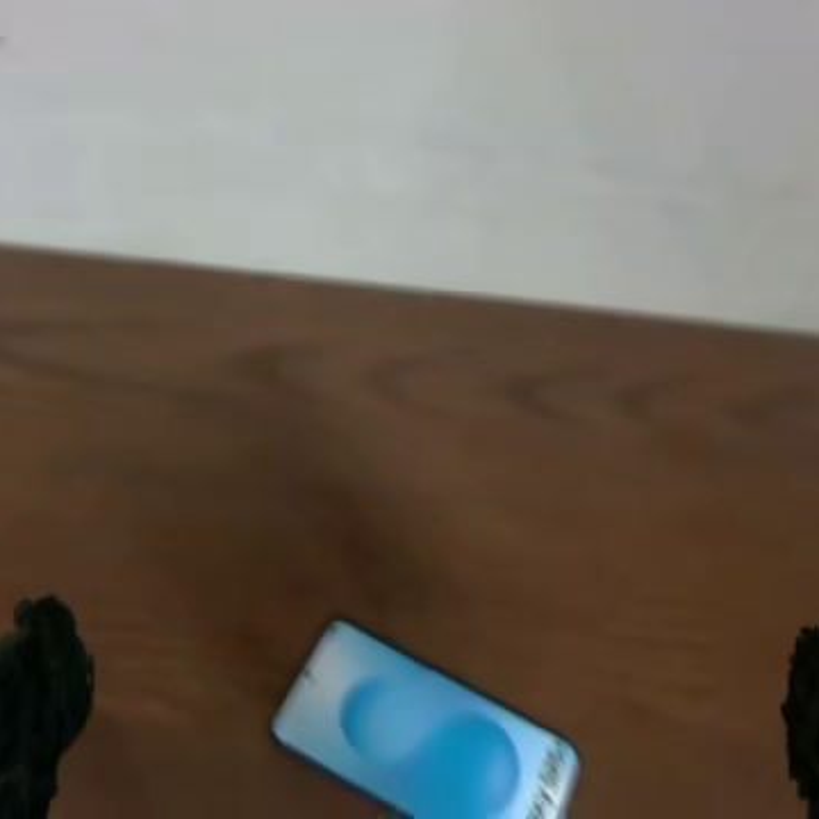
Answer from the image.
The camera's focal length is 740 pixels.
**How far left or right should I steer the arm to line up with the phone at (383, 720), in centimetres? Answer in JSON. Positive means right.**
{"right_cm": -2.9}

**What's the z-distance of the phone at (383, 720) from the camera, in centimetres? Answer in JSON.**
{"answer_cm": 39.9}

